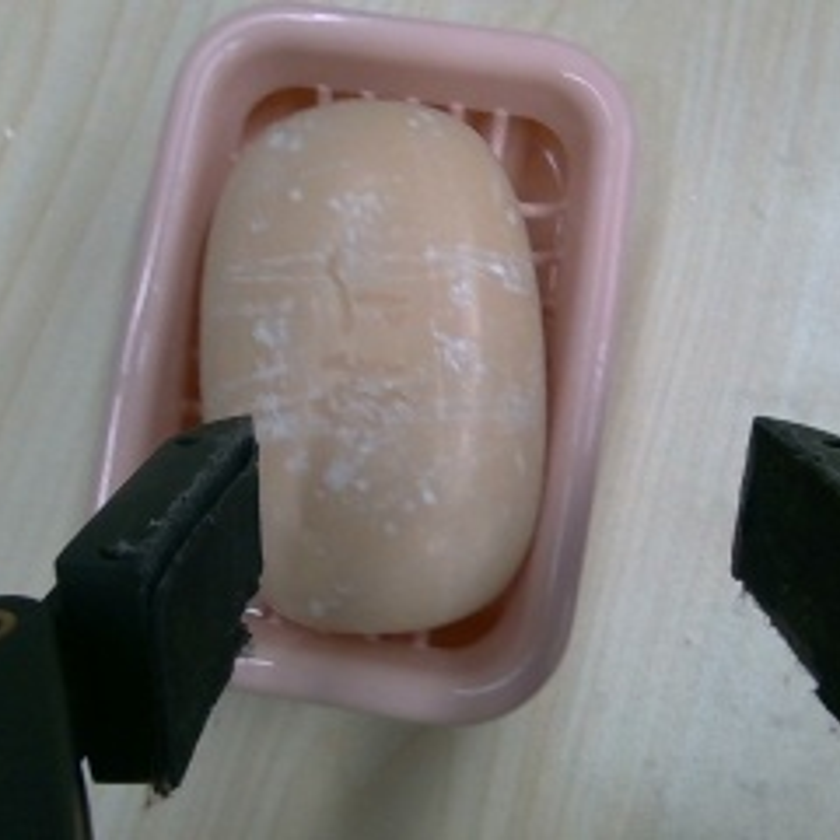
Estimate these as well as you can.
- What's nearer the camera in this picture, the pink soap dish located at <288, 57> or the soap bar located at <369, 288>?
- The soap bar.
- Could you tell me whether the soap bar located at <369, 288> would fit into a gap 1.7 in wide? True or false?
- False.
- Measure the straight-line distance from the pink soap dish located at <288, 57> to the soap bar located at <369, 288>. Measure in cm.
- About 6.0 cm.
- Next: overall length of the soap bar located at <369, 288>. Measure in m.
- About 0.088 m.
